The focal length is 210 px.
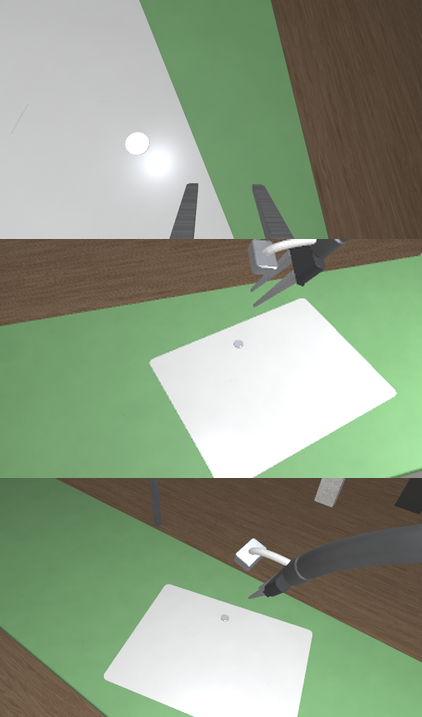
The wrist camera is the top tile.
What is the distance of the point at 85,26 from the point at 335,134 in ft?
4.330

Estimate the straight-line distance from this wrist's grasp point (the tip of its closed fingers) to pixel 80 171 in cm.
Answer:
12.8

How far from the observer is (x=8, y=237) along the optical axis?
0.153 meters

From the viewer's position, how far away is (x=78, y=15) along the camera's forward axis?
201 millimetres

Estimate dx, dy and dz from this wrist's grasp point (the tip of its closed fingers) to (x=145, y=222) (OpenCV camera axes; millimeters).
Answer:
(-64, 48, 53)

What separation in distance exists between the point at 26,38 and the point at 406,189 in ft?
5.761

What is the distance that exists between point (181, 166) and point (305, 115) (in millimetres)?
1143

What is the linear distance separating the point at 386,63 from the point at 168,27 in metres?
1.754

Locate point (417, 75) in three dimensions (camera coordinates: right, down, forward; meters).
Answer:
(1.457, -0.311, 1.462)

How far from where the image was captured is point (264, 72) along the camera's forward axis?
0.775 ft

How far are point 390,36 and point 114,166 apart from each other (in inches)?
78.78

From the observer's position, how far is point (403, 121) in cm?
134.0

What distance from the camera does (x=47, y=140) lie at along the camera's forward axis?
172mm

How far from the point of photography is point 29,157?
167mm

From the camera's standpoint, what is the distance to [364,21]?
1.463 meters

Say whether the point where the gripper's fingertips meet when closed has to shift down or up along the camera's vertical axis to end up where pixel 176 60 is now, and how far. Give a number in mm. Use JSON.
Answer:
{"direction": "up", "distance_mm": 101}

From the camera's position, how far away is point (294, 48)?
127.0cm

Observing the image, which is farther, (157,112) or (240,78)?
(240,78)

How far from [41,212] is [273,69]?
25.5 cm

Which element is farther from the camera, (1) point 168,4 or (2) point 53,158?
(1) point 168,4

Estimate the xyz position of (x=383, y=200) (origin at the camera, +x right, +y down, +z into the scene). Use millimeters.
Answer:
(974, 461, 1173)

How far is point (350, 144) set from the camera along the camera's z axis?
1.206 metres

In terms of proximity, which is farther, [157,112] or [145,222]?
[157,112]

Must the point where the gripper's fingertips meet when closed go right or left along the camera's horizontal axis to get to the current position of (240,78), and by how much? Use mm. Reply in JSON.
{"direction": "right", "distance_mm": 25}

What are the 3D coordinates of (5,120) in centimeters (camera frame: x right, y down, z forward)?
(-16.7, 0.1, 16.9)
